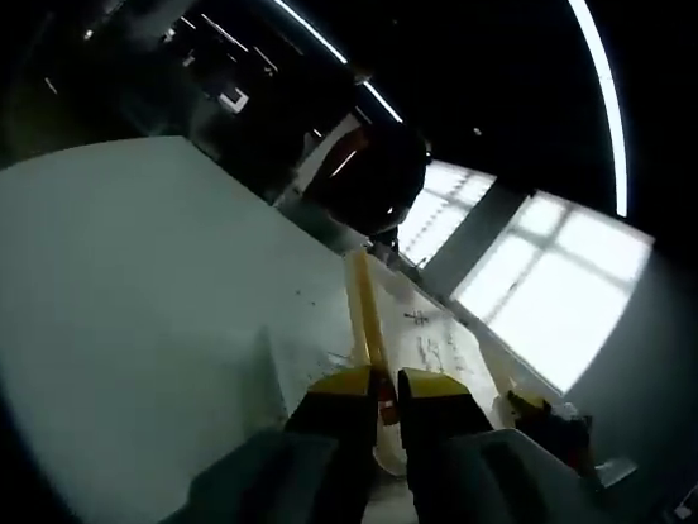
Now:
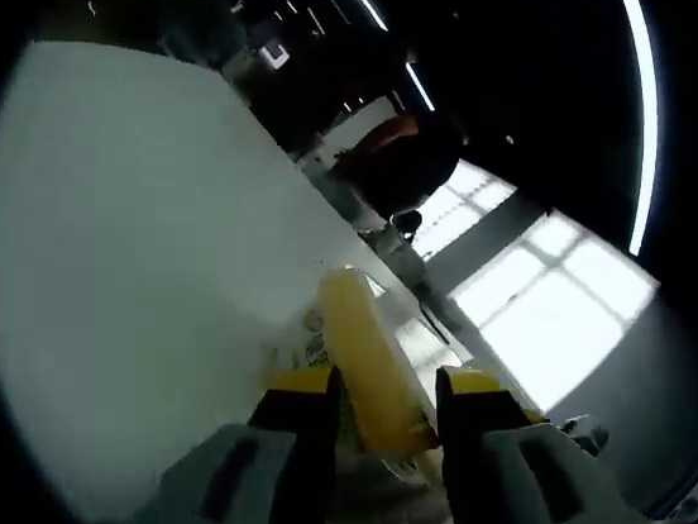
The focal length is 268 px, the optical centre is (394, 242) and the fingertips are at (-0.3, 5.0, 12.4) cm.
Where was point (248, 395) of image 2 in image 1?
[236, 419]
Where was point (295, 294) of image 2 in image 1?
[274, 324]
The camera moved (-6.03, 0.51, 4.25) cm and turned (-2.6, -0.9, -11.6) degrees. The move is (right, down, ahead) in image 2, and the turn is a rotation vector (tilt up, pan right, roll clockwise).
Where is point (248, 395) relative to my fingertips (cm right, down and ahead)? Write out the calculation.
Match in image 1: (236, 419)
Lens distortion: too large to triangulate
Estimated depth ≈ 13.0 cm
Right of the camera ≈ -9.2 cm
Down from the camera ≈ 9.6 cm
From the fingertips = (right, down, depth) - fingertips = (-9.2, 9.6, 13.0) - (-0.3, 5.0, 12.4) = (-8.9, 4.6, 0.6) cm
Between the fingers? no
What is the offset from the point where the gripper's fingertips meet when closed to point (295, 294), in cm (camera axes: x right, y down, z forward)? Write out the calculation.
Match in image 1: (274, 324)
Lens distortion: too large to triangulate
Estimated depth ≈ 28.8 cm
Right of the camera ≈ -11.3 cm
Down from the camera ≈ 5.9 cm
From the fingertips = (right, down, depth) - fingertips = (-11.3, 5.9, 28.8) - (-0.3, 5.0, 12.4) = (-11.0, 0.9, 16.4) cm
Between the fingers? no
